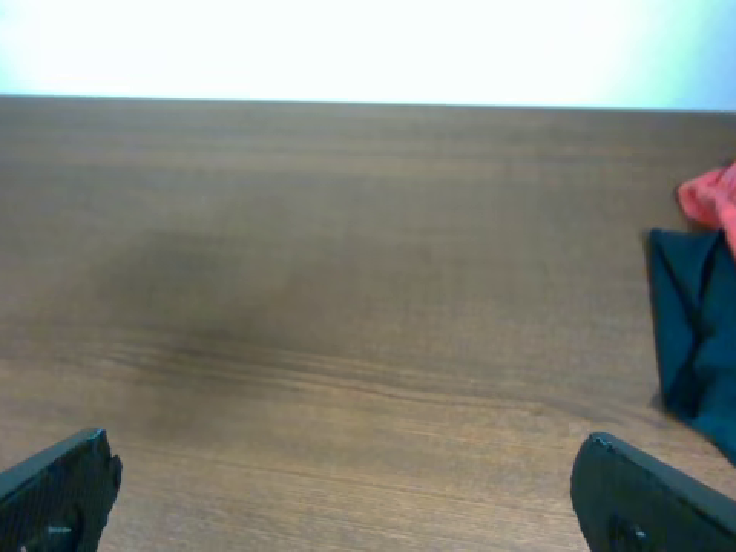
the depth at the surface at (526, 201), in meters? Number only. 0.549
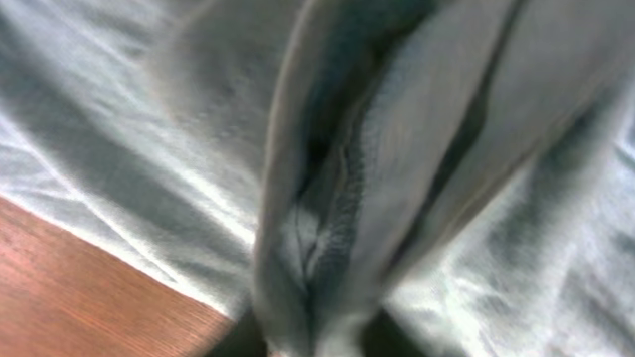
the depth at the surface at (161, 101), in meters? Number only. 0.097
